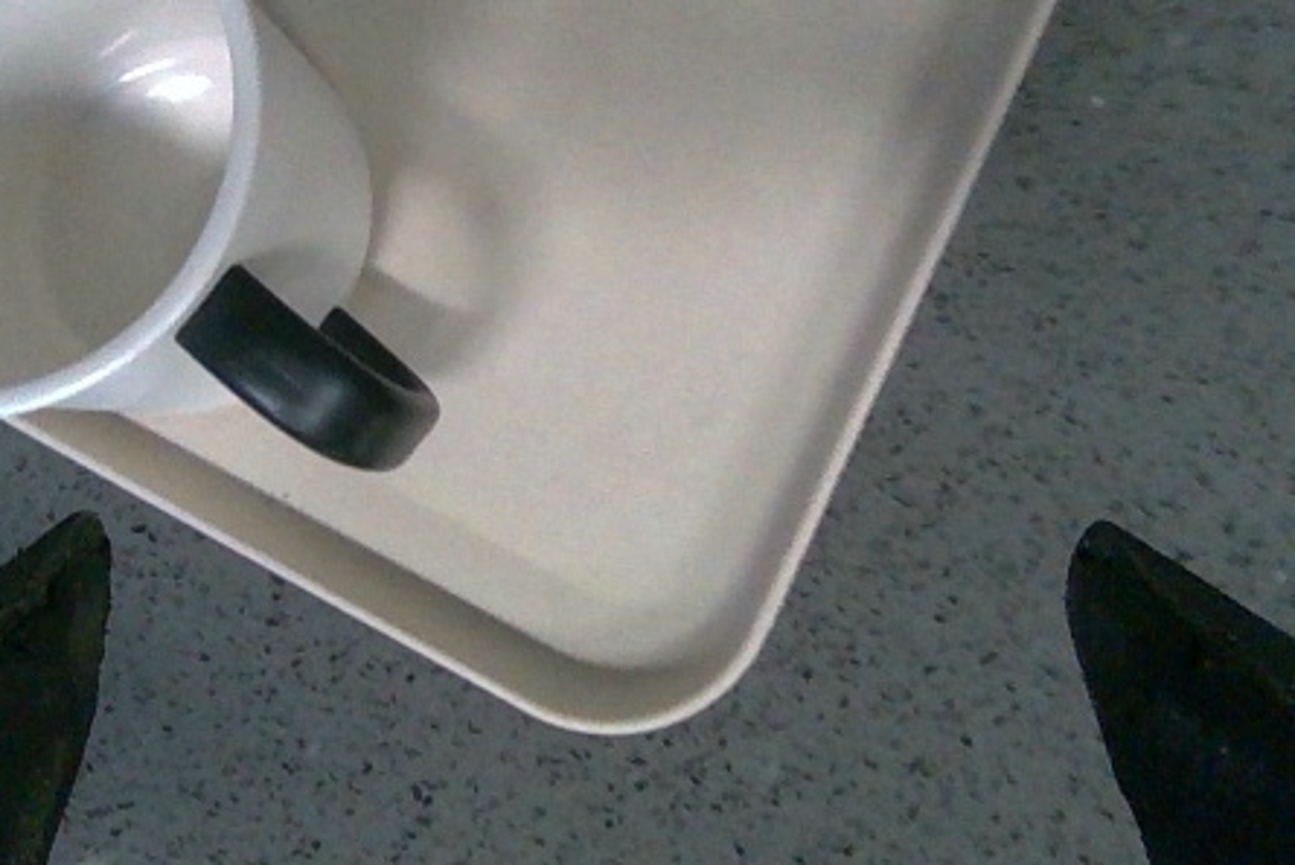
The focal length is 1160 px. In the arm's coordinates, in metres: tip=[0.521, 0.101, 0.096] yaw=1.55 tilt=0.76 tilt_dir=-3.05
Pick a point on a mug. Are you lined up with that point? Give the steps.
Mug: pixel (33, 170)
Going straight down, the gripper lands at: (603, 562)
Error right in the image ≈ -0.120 m
Error up in the image ≈ 0.079 m
Image right, in the arm's axes = (cos(yaw), sin(yaw)) = (cos(1.55), sin(1.55)) = (0.021, 1.000)
Image up, in the arm's axes = (-sin(yaw), cos(yaw)) = (-1.000, 0.021)
Move = error right × image right + error up × image up = -0.120 × (0.021, 1.000) + 0.079 × (-1.000, 0.021) = (-0.082, -0.118) m
Goal = tip + move = (0.521, 0.101) + (-0.082, -0.118) = (0.439, -0.017) m
Distance to move = √((-0.082)² + (-0.118)²) = 0.144 m
Lined up (within 0.02 m)? 0.144 ≥ 0.02, so no
